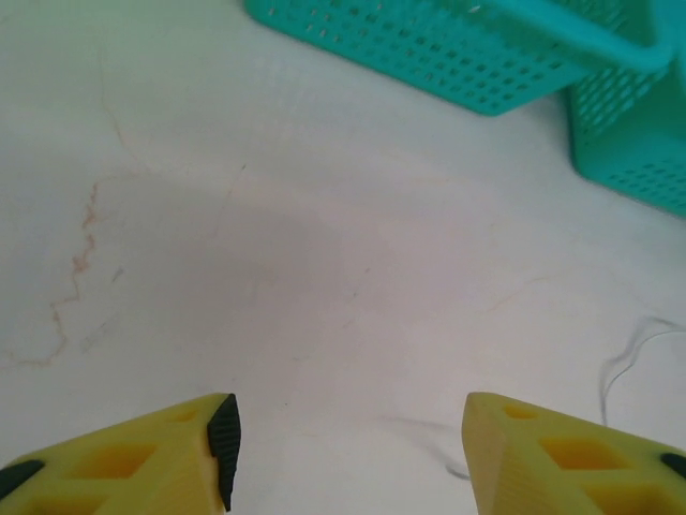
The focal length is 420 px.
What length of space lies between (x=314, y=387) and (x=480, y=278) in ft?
0.409

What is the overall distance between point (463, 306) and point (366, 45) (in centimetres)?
16.9

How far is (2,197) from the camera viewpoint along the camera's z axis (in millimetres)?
186

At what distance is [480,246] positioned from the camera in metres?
0.270

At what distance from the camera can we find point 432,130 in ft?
0.941

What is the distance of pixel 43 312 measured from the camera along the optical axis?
17.8cm

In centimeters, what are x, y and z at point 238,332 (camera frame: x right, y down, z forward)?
(-5.1, 3.6, 20.3)

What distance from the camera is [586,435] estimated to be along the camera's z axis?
0.233 ft

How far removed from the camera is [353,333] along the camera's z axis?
0.730 ft

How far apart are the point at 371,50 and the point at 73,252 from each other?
20.3cm

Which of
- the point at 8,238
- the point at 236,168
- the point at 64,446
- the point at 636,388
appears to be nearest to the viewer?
the point at 64,446

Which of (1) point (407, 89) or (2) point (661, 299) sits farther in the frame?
(2) point (661, 299)

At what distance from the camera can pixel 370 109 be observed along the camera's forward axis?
10.77 inches

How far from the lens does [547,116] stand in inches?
13.16

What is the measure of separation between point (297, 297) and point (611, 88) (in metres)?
0.264

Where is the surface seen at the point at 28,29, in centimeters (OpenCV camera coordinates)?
(-16.1, -11.6, 21.3)

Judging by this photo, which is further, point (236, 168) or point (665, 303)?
point (665, 303)

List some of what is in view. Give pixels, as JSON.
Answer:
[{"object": "thin strand", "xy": [621, 365]}]
